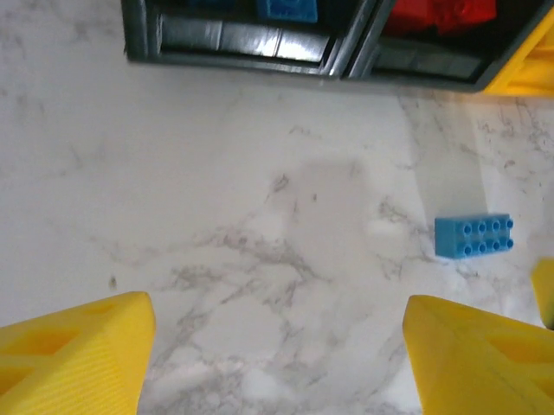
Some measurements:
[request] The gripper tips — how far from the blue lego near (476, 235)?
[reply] About 0.229 m
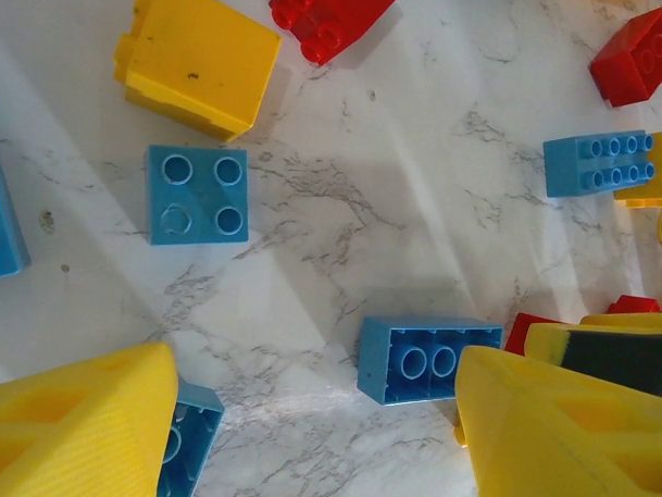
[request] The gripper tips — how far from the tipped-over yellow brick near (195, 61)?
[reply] About 0.092 m
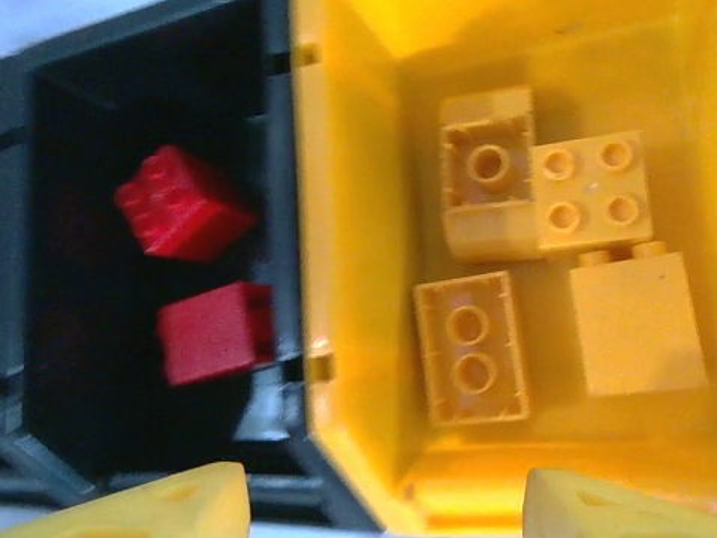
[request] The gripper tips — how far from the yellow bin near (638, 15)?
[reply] About 0.188 m
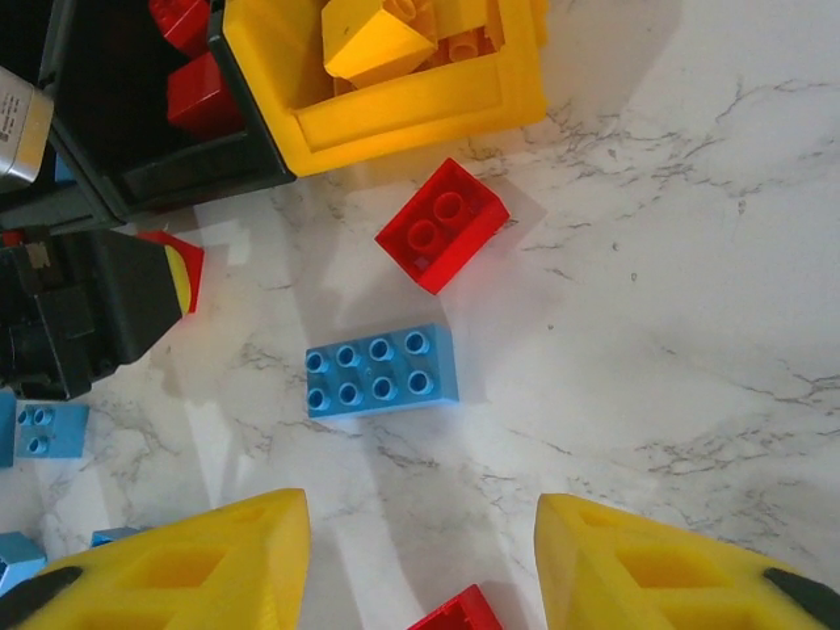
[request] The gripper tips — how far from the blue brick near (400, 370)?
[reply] About 0.119 m
